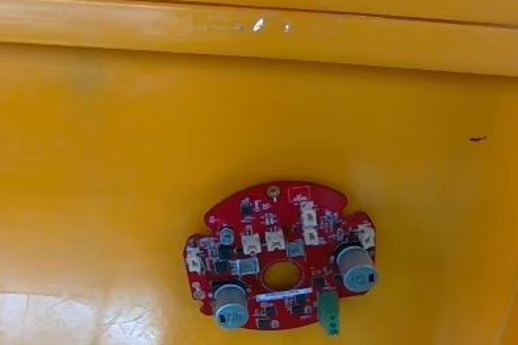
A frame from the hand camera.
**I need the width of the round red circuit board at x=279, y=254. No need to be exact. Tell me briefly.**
9 centimetres

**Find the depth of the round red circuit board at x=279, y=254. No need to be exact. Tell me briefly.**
Around 25 centimetres.

